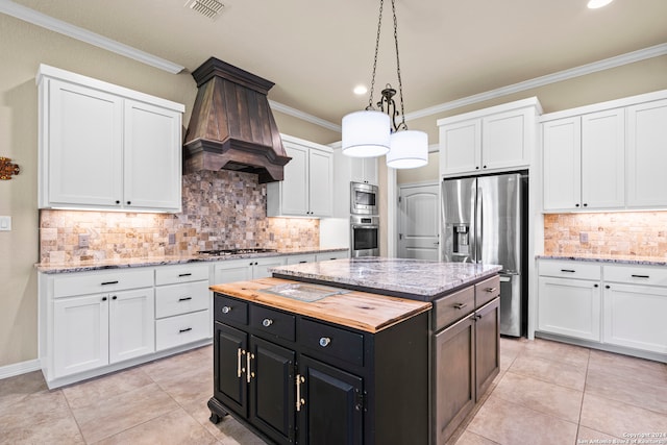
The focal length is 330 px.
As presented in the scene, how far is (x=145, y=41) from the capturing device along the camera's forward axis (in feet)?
10.3

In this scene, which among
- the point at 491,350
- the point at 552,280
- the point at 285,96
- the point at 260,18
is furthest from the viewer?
the point at 285,96

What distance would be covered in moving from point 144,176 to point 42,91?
94 cm

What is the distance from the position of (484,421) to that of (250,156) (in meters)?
3.11

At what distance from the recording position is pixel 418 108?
4.90m

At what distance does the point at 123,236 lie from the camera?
10.7 ft

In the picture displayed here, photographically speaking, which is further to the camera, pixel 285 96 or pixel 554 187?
pixel 285 96

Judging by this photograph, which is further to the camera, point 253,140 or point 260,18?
point 253,140

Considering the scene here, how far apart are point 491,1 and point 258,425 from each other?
3371mm

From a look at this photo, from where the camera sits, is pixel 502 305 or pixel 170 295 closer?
pixel 170 295

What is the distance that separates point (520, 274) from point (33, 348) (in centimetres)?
456

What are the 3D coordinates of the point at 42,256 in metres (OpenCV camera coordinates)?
(-2.43, 0.29, 2.80)

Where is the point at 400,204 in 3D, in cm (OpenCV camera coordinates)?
(134, -35, 668)

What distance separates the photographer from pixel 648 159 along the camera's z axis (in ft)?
10.2

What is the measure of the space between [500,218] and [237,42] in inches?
126

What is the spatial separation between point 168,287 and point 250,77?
2439 millimetres

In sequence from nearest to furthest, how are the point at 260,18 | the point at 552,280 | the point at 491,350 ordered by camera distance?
1. the point at 491,350
2. the point at 260,18
3. the point at 552,280

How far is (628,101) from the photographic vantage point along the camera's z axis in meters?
3.19

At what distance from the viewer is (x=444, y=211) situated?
397 centimetres

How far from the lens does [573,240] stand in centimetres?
373

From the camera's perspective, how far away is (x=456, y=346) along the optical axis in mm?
1841

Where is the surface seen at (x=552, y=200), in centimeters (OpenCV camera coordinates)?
(234, -23, 358)

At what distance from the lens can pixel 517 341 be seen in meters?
3.47
